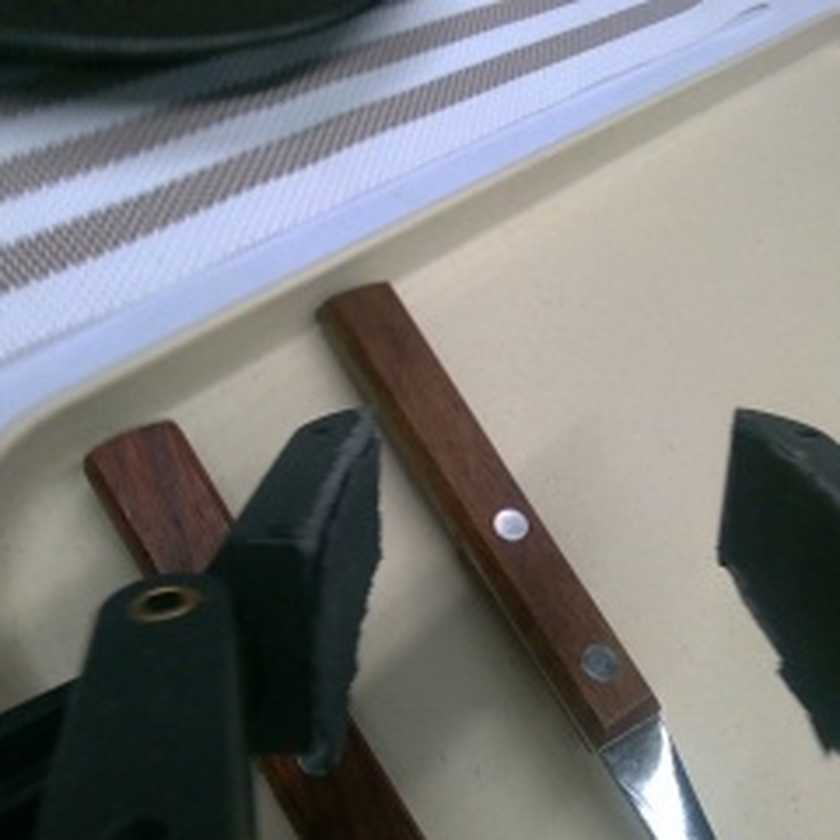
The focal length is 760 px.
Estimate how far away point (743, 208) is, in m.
0.230
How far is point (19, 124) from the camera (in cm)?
17.2
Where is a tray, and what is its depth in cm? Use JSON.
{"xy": [827, 250], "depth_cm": 23.1}
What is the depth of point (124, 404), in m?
0.133
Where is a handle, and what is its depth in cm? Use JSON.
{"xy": [145, 467], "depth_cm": 12.4}
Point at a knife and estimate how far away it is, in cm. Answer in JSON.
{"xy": [421, 411], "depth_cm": 14.2}
